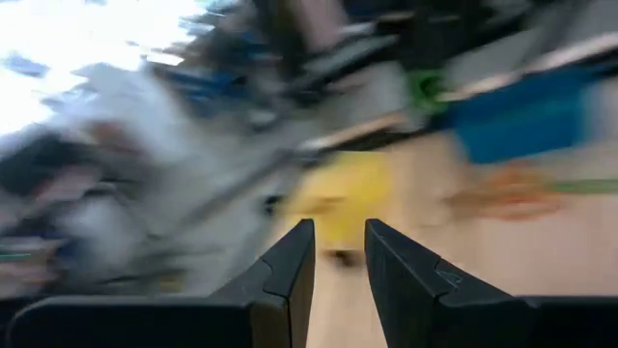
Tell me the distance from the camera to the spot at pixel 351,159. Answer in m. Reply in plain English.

Looking through the camera, the spot at pixel 351,159 is about 0.66 metres away.

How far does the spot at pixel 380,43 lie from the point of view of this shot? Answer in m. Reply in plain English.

Seen from the camera, the spot at pixel 380,43 lies at a depth of 0.98 metres.

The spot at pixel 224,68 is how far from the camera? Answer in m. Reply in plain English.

The spot at pixel 224,68 has a depth from the camera of 3.92 metres.

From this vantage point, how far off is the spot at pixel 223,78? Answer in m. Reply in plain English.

Seen from the camera, the spot at pixel 223,78 lies at a depth of 3.97 metres.

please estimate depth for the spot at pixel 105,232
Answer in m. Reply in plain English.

The spot at pixel 105,232 appears at a camera distance of 3.09 metres.

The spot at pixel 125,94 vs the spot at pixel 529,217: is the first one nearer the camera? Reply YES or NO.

NO

